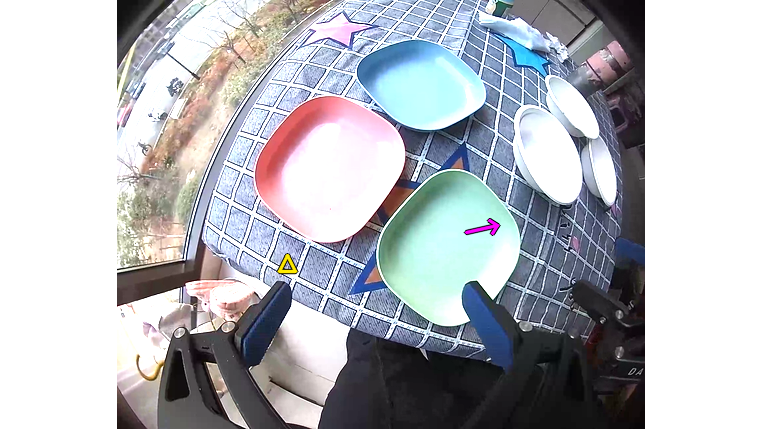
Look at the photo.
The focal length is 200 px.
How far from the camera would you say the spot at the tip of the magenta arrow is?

7.5in

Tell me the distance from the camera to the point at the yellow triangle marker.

7.9in

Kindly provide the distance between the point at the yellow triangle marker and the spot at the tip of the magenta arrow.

8.9in

